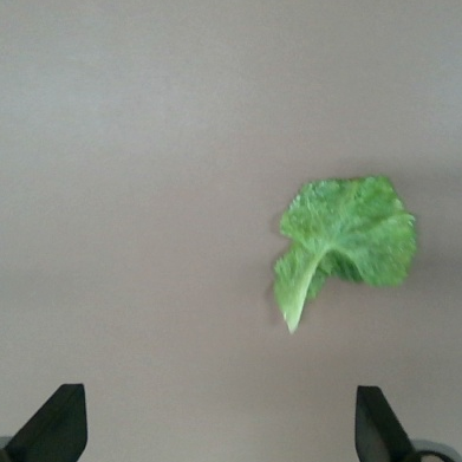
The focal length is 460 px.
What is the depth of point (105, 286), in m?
0.482
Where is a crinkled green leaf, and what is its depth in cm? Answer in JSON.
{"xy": [346, 240], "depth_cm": 44.3}
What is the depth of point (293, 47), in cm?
42.6
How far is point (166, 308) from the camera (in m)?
0.485
